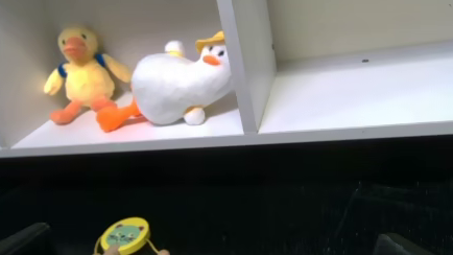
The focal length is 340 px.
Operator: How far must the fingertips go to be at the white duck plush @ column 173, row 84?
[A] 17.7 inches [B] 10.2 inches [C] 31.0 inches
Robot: [B]
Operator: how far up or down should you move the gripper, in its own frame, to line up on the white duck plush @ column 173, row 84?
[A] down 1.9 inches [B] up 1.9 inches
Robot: [A]
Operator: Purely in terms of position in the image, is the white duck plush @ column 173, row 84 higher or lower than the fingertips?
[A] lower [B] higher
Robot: [B]
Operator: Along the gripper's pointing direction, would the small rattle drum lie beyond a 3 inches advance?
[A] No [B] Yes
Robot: [B]
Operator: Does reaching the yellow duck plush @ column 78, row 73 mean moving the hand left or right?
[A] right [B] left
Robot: [B]
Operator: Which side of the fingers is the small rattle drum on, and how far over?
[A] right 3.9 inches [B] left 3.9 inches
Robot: [B]
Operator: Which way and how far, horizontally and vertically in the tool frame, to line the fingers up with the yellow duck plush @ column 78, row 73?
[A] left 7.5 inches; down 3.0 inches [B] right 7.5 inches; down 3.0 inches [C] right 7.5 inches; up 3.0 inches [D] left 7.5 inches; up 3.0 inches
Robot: [A]
